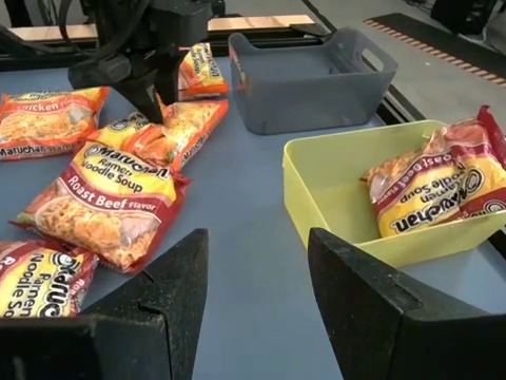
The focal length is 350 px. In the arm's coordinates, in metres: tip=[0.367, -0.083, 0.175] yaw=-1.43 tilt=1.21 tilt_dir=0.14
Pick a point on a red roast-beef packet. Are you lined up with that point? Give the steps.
Red roast-beef packet: at (104, 195)
Where the gripper would land if lowered straight down: below the image
Gap right in the image: about -0.122 m
Gap up in the image: about 0.150 m
Image right, in the arm's axes = (cos(yaw), sin(yaw)) = (cos(-1.43), sin(-1.43)) = (0.140, -0.990)
Image up, in the arm's axes = (-sin(yaw), cos(yaw)) = (0.990, 0.140)
Move = gap right * image right + gap up * image up = -0.122 * (0.140, -0.990) + 0.150 * (0.990, 0.140) = (0.131, 0.142) m
New position = tip + move = (0.367, -0.083) + (0.131, 0.142) = (0.498, 0.059) m
Length of the move = sqrt(0.131^2 + 0.142^2) = 0.193 m
Lined up (within 0.02 m)? 0.193 >= 0.02, so no
